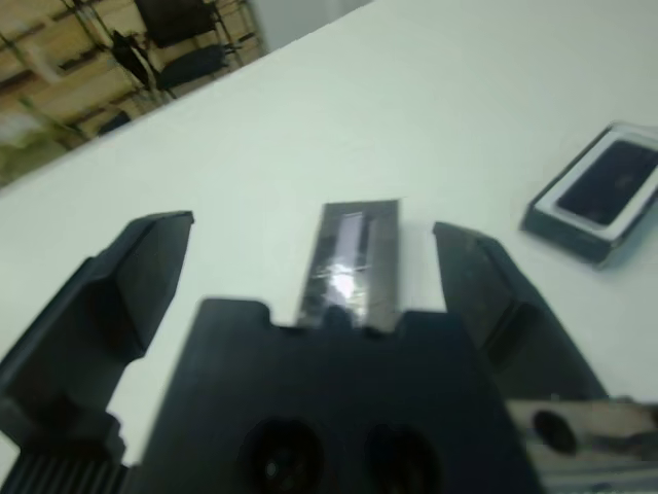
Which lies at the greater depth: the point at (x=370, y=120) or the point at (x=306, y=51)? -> The point at (x=306, y=51).
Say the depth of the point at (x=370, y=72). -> 40 centimeters.
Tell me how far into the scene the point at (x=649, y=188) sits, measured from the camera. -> 16 centimeters.
